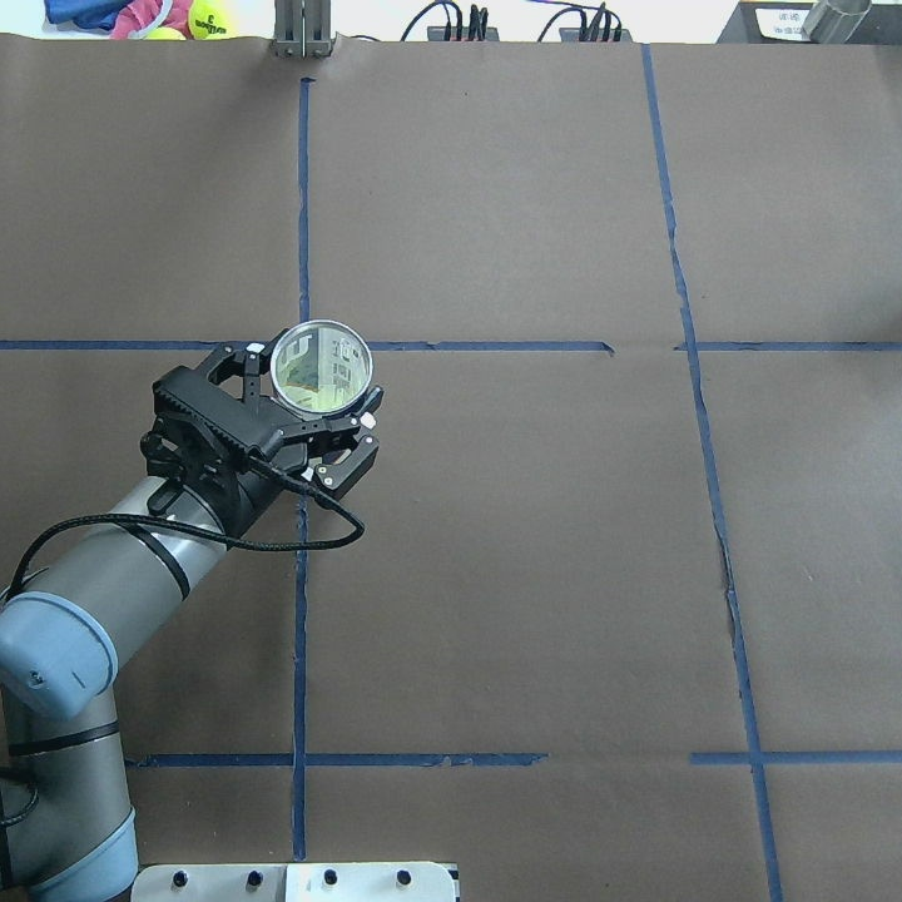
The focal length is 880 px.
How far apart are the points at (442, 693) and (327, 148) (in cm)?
60.0
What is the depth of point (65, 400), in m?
0.875
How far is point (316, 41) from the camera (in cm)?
100.9
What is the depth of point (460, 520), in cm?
83.2
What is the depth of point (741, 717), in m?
0.770
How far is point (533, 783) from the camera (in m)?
0.751
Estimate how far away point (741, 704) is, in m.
0.775
